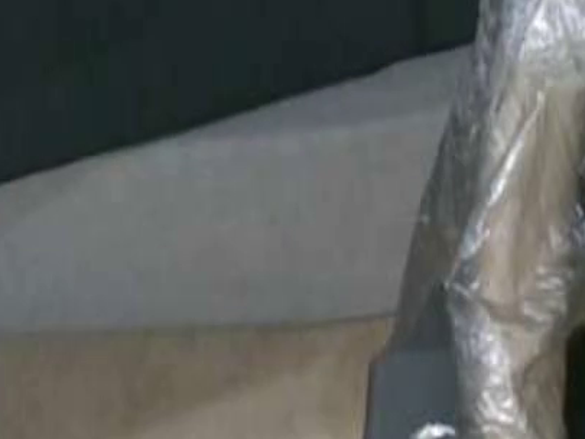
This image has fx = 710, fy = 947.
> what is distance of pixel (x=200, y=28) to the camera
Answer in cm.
45.0 cm
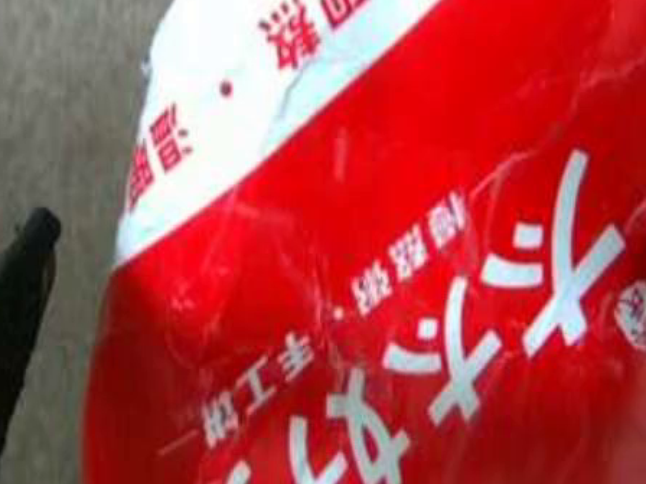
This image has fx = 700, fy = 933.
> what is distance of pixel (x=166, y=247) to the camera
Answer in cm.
12.2 cm
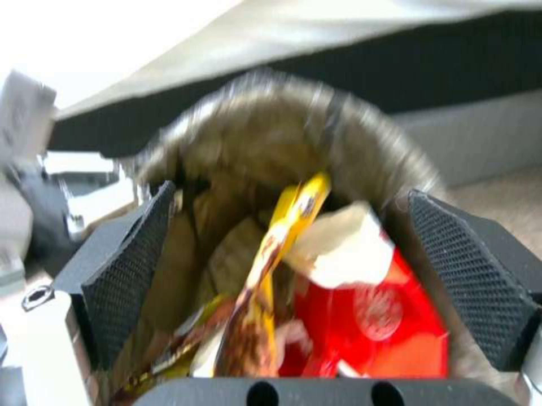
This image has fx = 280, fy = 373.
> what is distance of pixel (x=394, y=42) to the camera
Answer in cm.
44.7 cm
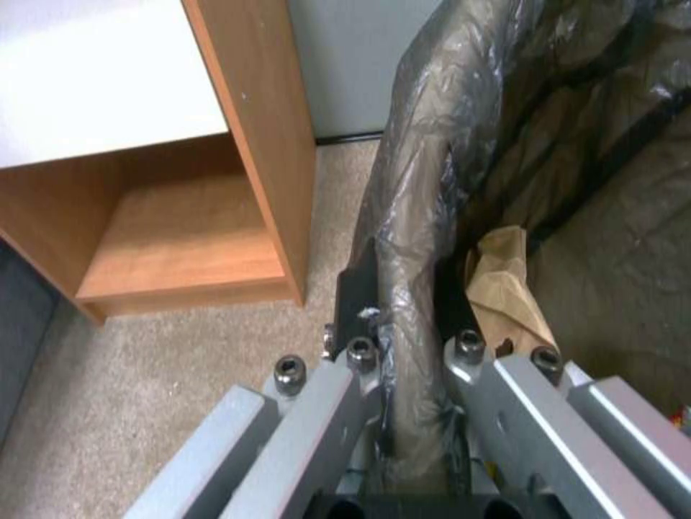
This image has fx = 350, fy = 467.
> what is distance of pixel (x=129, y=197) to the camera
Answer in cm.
66.6 cm
